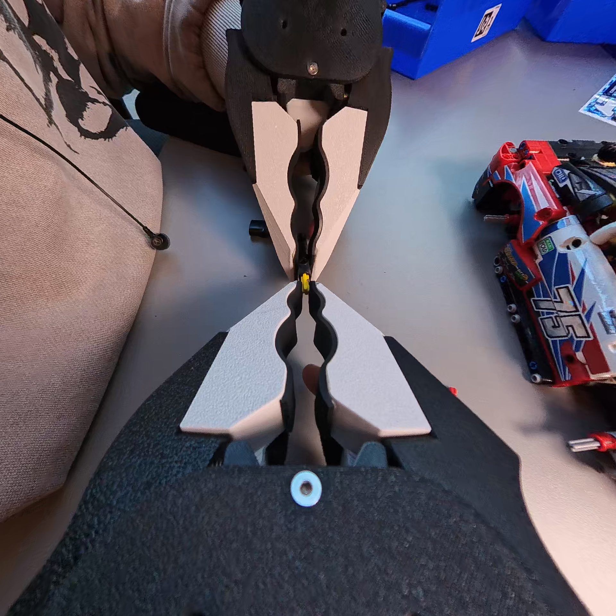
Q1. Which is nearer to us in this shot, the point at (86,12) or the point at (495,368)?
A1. The point at (495,368)

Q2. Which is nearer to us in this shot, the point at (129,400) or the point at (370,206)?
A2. The point at (129,400)

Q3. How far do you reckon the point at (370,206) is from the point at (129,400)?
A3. 22.9 cm

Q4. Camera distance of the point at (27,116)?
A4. 14.2 cm

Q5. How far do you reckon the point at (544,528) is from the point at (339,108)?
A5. 24.6 cm

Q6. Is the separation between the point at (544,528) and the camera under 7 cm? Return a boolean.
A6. False

